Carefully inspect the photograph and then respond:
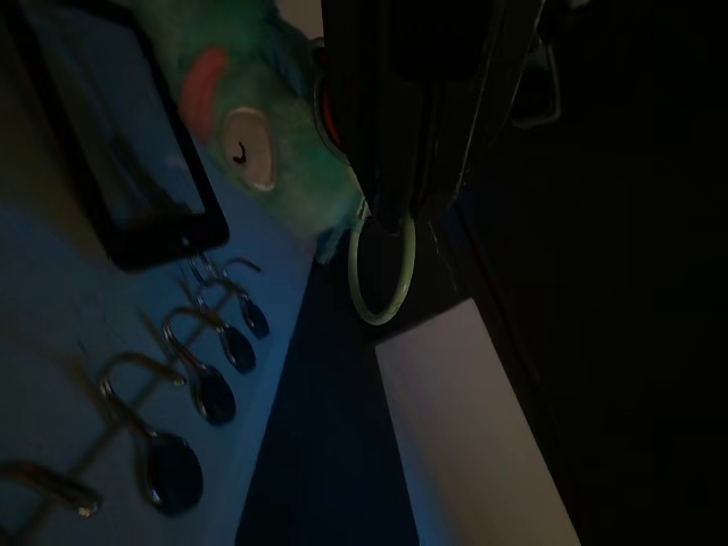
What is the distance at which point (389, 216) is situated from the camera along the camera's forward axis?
3.78 inches

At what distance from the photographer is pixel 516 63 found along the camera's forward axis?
0.07 m

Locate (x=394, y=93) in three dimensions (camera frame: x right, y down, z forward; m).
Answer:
(0.004, -0.028, 0.067)

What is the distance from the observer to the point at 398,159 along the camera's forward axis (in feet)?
0.25

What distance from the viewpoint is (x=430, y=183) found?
8.4 cm

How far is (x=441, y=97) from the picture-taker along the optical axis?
0.221 feet

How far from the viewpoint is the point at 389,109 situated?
6.9cm

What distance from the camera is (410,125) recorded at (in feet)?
0.23

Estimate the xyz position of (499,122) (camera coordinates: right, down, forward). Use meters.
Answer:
(0.022, -0.027, 0.076)

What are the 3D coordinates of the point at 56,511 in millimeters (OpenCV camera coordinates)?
(-56, 41, 81)

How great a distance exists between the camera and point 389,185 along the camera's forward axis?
85 millimetres

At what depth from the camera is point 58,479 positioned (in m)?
0.08
